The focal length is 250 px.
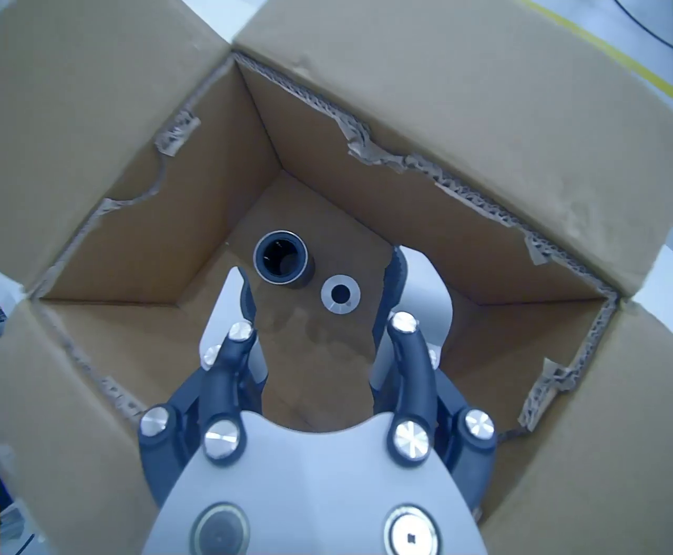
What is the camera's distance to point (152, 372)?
17.9 centimetres

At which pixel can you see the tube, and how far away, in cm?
(281, 259), 26.9 cm

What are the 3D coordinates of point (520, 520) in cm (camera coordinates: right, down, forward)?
(10.0, 13.0, 11.0)

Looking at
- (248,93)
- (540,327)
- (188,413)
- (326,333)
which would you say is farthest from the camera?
(326,333)

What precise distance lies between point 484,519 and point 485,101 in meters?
0.229

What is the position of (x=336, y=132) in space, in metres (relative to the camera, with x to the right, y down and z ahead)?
(0.007, -0.093, 0.172)

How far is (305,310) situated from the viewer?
289mm

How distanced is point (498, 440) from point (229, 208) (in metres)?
0.305

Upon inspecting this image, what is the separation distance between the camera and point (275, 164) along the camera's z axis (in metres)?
0.302

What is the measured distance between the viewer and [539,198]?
0.130m

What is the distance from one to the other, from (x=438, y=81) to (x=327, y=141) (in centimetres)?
8.4

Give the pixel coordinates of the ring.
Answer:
(341,295)

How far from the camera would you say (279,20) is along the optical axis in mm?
164

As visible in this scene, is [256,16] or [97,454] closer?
[97,454]

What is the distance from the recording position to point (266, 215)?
12.27 inches

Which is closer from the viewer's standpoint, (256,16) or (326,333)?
(256,16)

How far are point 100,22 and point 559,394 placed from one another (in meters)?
0.356

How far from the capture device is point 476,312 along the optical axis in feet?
0.868

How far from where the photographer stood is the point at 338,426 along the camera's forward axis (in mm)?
266
